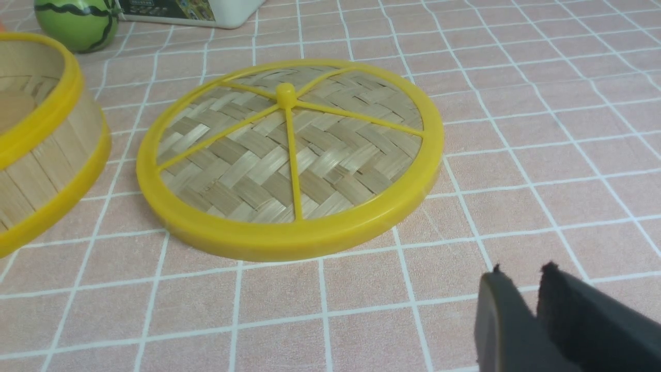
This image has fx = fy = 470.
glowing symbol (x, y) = not visible
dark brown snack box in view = no
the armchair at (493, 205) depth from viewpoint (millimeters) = no armchair visible
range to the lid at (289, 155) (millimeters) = 324
